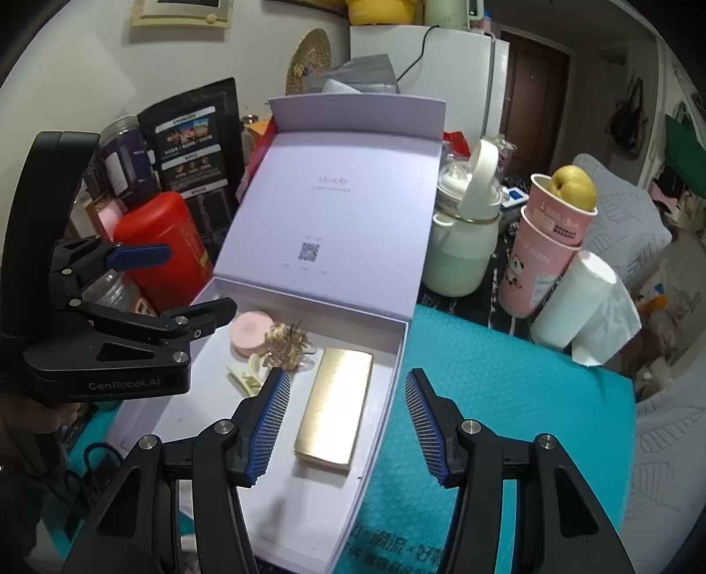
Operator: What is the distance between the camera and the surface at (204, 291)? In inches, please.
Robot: 10.7 inches
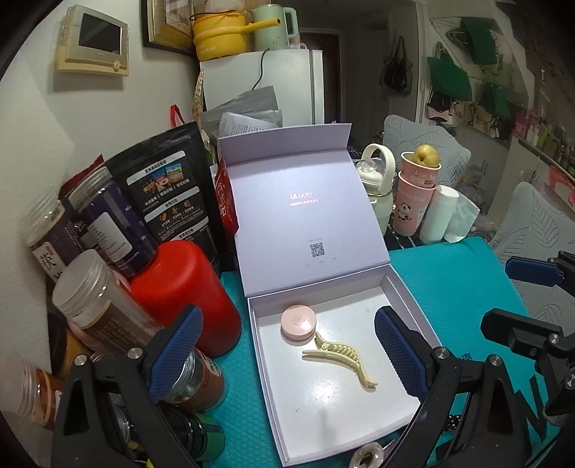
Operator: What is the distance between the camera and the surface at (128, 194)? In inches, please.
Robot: 8.4 inches
